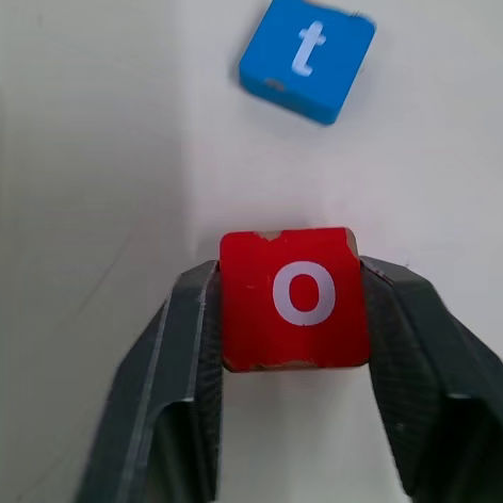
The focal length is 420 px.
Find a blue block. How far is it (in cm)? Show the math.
Pixel: (307, 49)
Edge pixels: (256, 32), (355, 76)
Apparent size = sqrt((355 - 256)^2 + (76 - 32)^2) = 108 px
Actual size: about 3.2 cm
Depth = focal length * actual size / apparent size = 420 * 3.2 / 108 = 12.4 cm
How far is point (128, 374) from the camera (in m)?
0.064
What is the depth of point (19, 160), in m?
0.120
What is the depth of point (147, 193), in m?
0.122
